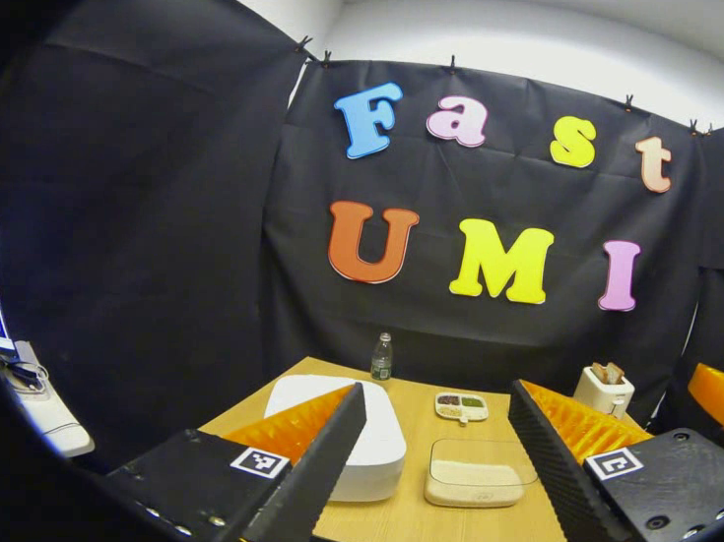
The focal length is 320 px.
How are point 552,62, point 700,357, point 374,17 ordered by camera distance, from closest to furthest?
point 700,357 → point 552,62 → point 374,17

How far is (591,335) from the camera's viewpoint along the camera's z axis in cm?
91.4

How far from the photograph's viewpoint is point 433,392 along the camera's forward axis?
0.97m

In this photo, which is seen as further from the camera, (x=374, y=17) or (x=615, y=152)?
(x=374, y=17)

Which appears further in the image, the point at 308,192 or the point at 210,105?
the point at 308,192

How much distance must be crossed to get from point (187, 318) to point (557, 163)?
4.903ft

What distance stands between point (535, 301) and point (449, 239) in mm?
407

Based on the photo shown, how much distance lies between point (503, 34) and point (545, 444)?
5.933ft

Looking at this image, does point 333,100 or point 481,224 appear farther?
point 333,100

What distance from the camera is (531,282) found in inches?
39.22

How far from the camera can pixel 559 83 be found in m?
0.94

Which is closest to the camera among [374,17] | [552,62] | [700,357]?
[700,357]

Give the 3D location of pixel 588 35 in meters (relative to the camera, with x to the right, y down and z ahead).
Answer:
(1.091, -1.467, 0.882)

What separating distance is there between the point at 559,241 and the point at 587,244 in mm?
116

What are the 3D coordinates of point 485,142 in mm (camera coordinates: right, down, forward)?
(451, -568, 1047)

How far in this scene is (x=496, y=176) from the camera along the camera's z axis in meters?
1.03

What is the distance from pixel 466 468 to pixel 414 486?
126 mm

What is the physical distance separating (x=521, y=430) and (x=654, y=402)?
1.40m

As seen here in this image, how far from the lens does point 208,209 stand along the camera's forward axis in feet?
3.26

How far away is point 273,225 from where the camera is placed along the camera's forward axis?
1.23 m

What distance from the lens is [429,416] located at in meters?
0.82

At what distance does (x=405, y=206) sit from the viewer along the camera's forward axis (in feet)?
3.72

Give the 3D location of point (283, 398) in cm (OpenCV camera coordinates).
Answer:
(-17.9, 29.6, 59.4)
